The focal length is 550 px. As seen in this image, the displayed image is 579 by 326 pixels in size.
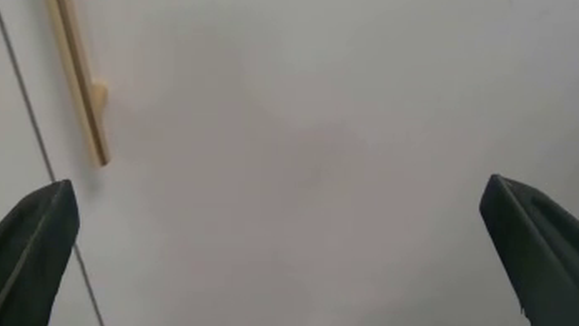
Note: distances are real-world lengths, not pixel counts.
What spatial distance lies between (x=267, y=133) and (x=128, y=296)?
171 mm

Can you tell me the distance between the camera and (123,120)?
11.24 inches

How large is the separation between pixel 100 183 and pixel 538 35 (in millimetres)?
244

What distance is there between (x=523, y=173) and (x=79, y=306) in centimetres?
31.4

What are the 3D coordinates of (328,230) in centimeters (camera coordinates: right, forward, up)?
(2.5, 35.4, -4.4)

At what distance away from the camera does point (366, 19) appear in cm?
26.6

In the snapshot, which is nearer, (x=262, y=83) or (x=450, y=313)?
(x=262, y=83)

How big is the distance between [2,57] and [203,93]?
0.10 meters

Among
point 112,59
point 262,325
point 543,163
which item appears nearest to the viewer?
point 112,59

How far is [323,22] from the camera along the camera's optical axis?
0.27 metres

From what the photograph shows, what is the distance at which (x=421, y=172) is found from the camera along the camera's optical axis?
33.0 cm

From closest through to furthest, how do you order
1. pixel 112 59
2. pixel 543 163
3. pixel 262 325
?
pixel 112 59 → pixel 543 163 → pixel 262 325

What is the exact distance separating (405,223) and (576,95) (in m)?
0.12

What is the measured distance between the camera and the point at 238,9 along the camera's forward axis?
256 millimetres

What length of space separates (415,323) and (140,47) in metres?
0.30

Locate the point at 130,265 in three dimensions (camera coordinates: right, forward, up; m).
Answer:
(-0.108, 0.357, -0.069)

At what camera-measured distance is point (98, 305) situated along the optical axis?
38.1 cm

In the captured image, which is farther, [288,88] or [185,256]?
[185,256]

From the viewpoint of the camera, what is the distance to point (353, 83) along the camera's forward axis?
0.942ft

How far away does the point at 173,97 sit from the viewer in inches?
11.03

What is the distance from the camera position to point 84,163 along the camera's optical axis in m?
0.30

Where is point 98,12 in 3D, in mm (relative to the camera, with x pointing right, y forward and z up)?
(-87, 249, 68)
